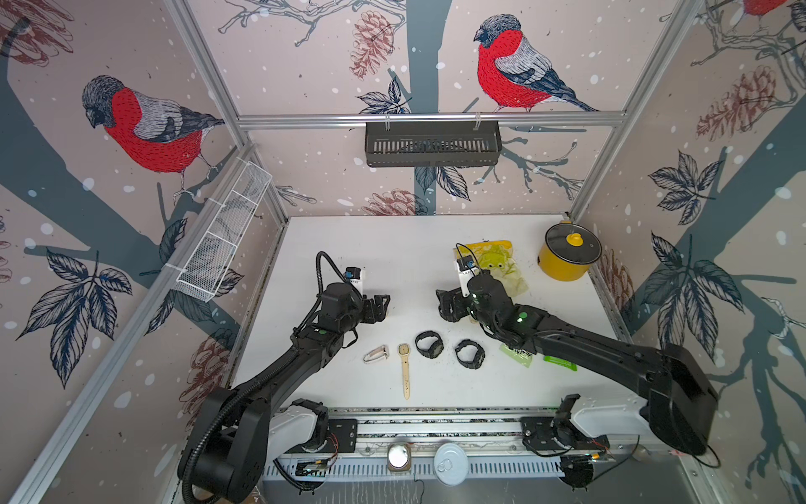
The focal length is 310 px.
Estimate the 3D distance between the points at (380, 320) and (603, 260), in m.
0.825
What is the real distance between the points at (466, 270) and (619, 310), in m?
0.662
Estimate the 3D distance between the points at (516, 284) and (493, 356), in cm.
25.7
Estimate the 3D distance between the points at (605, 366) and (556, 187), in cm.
84.8
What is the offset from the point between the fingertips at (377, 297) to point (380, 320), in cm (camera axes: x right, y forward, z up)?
1.9, -9.0, -4.2
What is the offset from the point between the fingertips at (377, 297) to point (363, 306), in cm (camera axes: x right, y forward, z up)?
-2.4, -10.1, -0.3
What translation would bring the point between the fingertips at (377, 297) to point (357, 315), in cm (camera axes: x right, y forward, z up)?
-3.4, -12.6, -2.1
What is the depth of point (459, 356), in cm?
87.4
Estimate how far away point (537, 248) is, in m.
1.127
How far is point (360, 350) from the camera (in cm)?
88.8
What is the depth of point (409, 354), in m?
0.875
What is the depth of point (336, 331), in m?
0.660
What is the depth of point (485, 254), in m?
1.096
